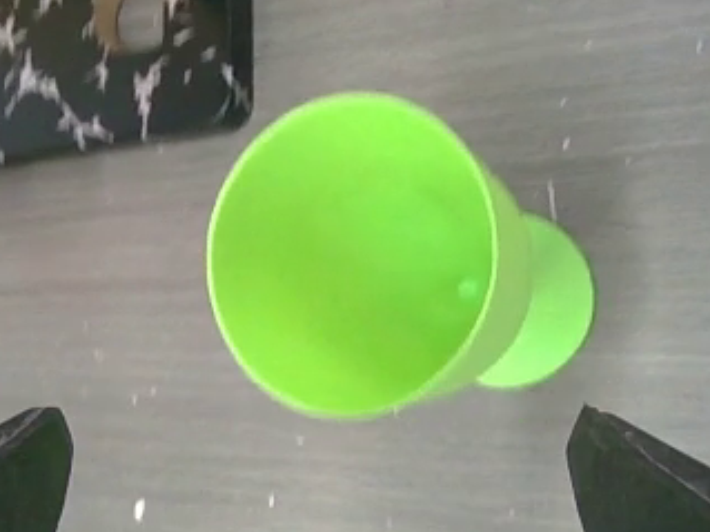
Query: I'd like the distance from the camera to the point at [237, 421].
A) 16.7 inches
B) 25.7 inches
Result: A
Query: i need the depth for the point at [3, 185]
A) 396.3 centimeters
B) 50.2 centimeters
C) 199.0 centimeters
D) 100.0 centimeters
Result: B
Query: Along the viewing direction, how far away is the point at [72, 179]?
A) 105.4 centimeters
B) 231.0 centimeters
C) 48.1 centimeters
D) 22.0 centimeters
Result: C
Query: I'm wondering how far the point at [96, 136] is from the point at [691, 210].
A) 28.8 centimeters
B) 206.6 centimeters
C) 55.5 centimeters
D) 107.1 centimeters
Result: A
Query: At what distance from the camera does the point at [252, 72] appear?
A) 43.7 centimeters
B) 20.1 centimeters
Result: A
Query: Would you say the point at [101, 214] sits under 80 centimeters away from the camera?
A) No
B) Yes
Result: B
